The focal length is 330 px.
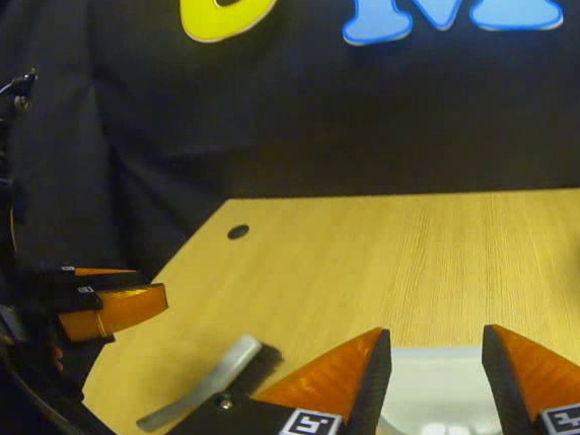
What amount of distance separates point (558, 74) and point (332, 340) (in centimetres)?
51.4

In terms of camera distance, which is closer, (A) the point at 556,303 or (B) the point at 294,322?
(A) the point at 556,303

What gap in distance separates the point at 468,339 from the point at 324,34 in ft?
1.653

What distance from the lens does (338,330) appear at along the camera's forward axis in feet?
1.283

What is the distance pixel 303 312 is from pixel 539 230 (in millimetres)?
374

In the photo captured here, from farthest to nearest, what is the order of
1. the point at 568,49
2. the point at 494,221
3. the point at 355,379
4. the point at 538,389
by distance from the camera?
the point at 494,221
the point at 568,49
the point at 355,379
the point at 538,389

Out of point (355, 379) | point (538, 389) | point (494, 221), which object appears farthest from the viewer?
point (494, 221)

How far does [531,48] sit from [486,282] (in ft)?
1.232

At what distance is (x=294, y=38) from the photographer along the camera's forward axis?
456 mm

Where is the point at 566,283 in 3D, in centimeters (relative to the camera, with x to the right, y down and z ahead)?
(32.9, 9.7, 29.8)

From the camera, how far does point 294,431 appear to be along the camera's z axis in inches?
2.80

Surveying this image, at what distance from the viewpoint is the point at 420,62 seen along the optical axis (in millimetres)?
404

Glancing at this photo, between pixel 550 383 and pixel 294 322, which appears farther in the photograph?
pixel 294 322

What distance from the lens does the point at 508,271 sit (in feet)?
1.173

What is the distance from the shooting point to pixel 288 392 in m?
0.099

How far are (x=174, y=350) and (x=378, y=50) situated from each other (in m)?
0.583

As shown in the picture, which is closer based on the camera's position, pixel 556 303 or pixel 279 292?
pixel 556 303

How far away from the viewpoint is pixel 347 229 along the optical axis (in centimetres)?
56.6

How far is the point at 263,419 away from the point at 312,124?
0.537 m

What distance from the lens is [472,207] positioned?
0.497 meters

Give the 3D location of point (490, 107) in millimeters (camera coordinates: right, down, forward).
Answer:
(280, -190, 402)

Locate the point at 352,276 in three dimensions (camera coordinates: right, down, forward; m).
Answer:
(0.087, 0.094, 0.466)

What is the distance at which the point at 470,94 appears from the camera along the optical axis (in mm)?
402
